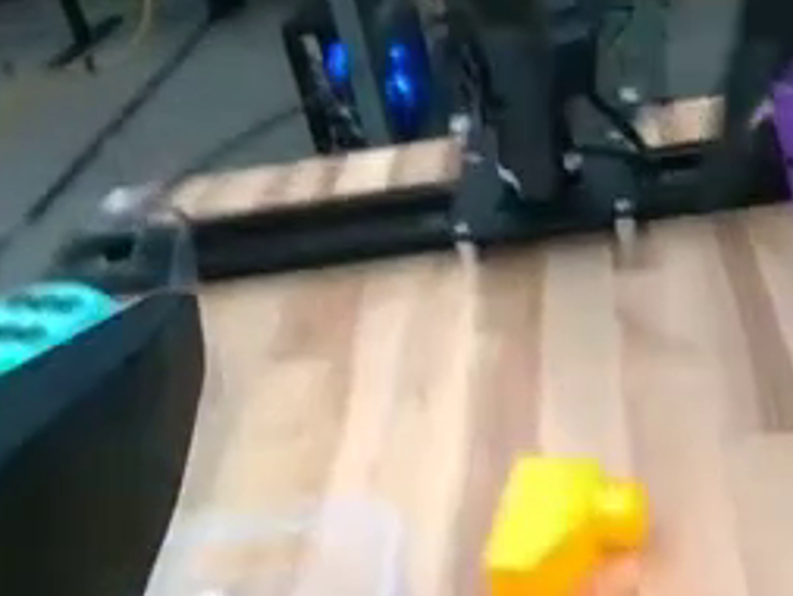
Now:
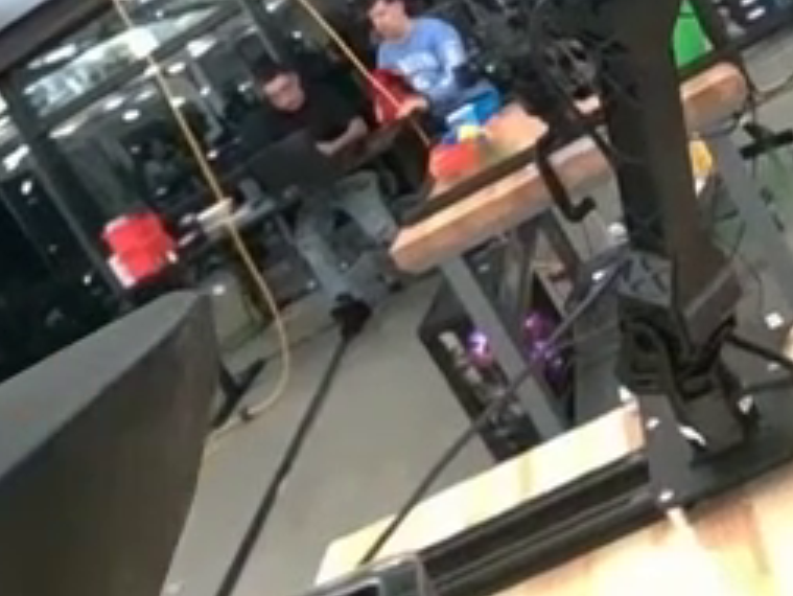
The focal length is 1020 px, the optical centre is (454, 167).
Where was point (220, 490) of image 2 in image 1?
[48, 125]
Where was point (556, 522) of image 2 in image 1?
[344, 225]
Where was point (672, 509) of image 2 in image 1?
[463, 242]
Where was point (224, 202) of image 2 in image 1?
out of view
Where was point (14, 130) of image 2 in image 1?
out of view
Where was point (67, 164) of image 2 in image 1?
out of view
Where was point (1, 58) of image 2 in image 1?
out of view
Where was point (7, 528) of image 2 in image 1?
on the gripper
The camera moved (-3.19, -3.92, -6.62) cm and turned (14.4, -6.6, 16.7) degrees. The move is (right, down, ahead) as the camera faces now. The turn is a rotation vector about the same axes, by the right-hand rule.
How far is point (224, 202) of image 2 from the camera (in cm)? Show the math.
Same point in image 1: out of view, so can't triangulate
Depth by eye ≈ 453.7 cm
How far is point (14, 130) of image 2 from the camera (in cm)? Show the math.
Same point in image 1: out of view, so can't triangulate
Depth by eye ≈ 496.6 cm
